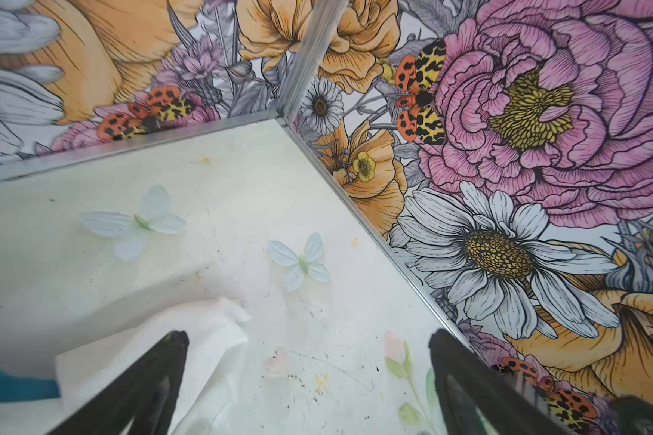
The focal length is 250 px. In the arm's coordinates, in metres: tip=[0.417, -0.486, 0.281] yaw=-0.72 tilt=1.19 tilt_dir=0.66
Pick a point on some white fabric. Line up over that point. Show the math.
White fabric: pixel (87, 367)
Where the gripper would land: (216, 393)
Offset right in the picture ≈ -0.105 m
Offset up in the picture ≈ 0.014 m
Picture right, in the arm's axes = (cos(yaw), sin(yaw)) = (cos(-0.72), sin(-0.72)) = (0.752, -0.659)
Picture up, in the arm's axes = (-sin(yaw), cos(yaw)) = (0.659, 0.752)
Move = offset right * picture right + offset up * picture up = -0.105 * (0.752, -0.659) + 0.014 * (0.659, 0.752) = (-0.070, 0.080) m
Target = tip + move = (0.417, -0.486) + (-0.070, 0.080) = (0.347, -0.406) m
Distance to move = sqrt((-0.070)^2 + 0.080^2) = 0.106 m
Already lined up (within 0.02 m)? 0.106 >= 0.02, so no
